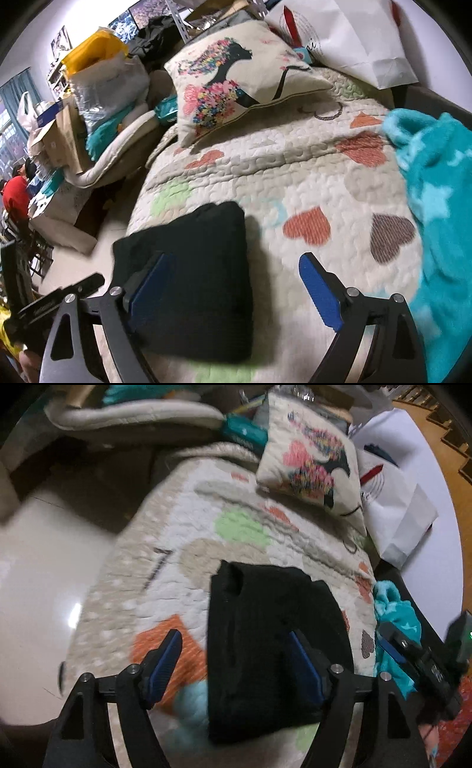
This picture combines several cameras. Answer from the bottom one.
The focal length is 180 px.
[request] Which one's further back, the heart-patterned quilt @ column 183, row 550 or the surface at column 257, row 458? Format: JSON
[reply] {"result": "surface at column 257, row 458"}
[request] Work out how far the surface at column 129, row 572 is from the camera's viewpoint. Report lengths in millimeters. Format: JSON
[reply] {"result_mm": 182}
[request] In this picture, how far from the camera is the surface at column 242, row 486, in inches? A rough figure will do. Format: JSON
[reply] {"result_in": 13}
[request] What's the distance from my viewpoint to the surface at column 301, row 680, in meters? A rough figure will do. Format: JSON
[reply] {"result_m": 0.08}
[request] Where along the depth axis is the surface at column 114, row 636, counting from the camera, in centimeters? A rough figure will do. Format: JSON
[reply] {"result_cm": 14}
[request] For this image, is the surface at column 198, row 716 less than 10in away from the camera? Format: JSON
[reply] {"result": true}
